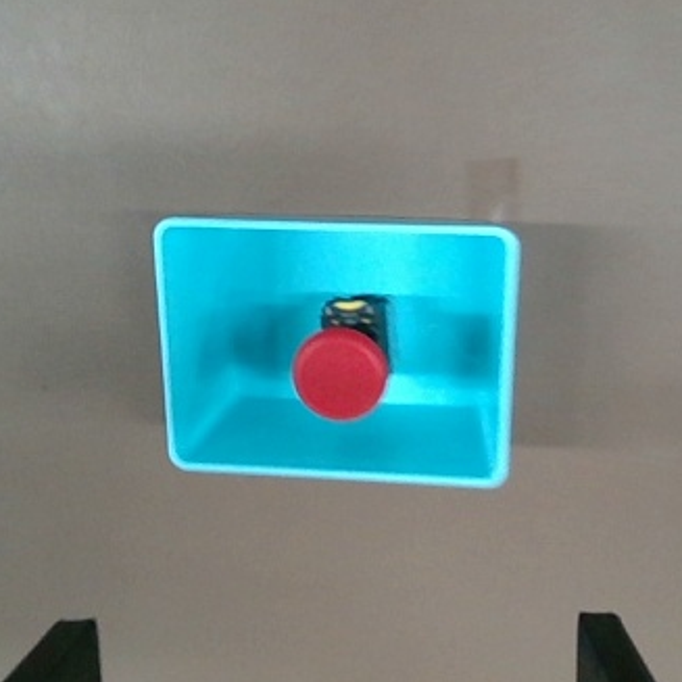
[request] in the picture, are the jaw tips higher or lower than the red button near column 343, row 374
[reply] lower
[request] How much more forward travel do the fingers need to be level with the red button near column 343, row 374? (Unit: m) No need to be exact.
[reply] 0.16
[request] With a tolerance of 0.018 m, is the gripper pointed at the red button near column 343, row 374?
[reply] nope
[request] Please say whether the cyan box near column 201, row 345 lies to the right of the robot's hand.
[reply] nope
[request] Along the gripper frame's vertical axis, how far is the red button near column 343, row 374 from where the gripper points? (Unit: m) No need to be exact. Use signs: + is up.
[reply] 0.03
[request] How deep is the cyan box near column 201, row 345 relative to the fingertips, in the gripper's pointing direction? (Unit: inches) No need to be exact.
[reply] 8
